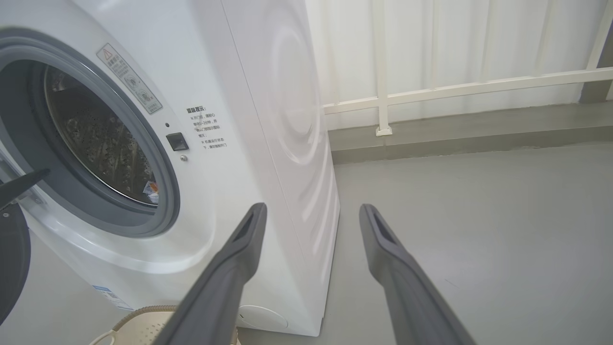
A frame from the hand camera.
Operator: Which is at a greater distance from the camera, the spot at <470, 243> or the spot at <481, 102>?
Robot: the spot at <481, 102>
Operator: Work out which of the spot at <357, 110> and the spot at <187, 131> is closer to the camera.
Robot: the spot at <187, 131>
Operator: Which object has the greater depth, the spot at <454, 63> or the spot at <60, 218>?
Robot: the spot at <454, 63>
Operator: depth of the spot at <343, 106>
Round it. Spell it out.
Robot: one hundred twelve centimetres
